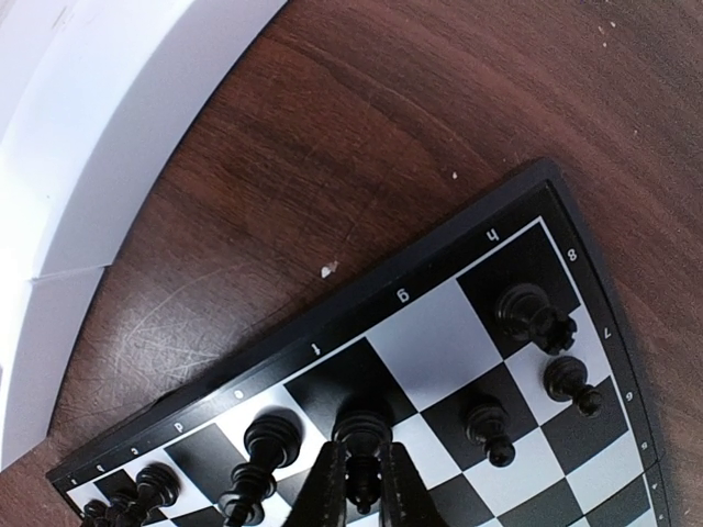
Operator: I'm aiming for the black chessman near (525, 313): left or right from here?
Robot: Right
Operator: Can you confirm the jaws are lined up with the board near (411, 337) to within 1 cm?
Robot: No
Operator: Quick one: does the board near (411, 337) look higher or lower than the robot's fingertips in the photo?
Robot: Higher
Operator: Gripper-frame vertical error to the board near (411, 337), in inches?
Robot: Up: 1 in
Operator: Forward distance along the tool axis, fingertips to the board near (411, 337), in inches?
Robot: 1 in
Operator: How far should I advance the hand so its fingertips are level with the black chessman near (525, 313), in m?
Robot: 0.02 m
